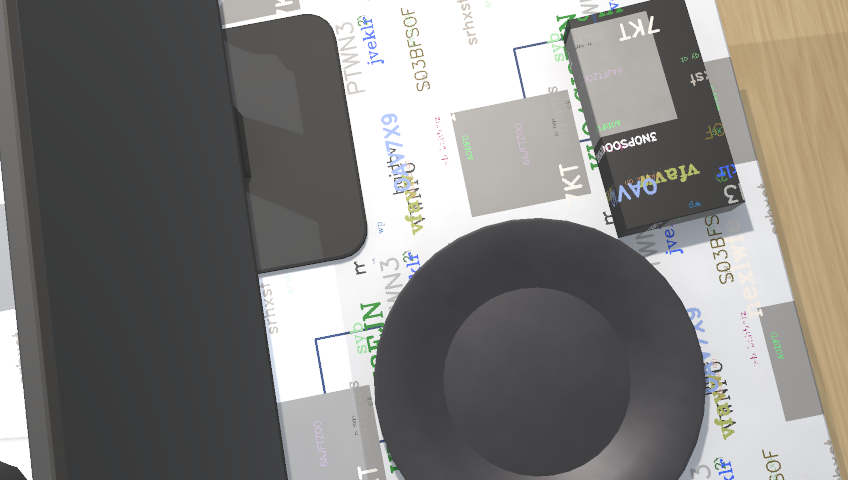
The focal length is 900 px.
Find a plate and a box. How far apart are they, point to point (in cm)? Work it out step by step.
Plate: pixel (539, 361), depth ≈ 73.9 cm
Box: pixel (651, 116), depth ≈ 72.8 cm
Difference in the image plane ≈ 21.9 cm
Depth difference = 73.9 − 72.8 = 1.1 cm
Straight-line distance = √(difference in the image plane² + depth difference²) = √(21.9² + 1.1²) = 21.9 cm
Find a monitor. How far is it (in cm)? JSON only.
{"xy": [163, 225], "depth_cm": 46.4}
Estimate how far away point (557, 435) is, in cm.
72.9
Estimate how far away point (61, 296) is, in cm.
32.8
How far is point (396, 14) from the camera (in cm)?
79.5
